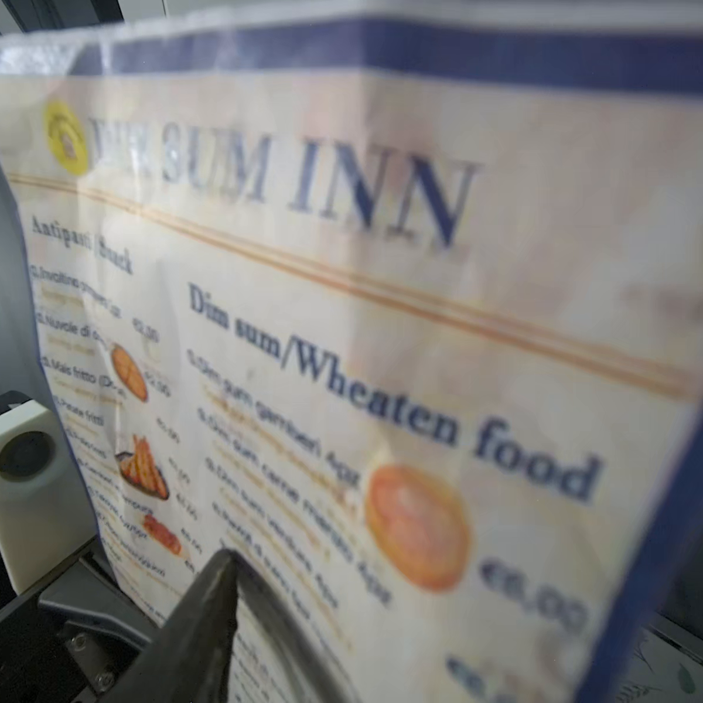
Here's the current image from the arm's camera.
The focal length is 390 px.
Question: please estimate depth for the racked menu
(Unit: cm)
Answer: 4.8 centimetres

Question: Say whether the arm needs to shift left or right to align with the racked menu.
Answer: right

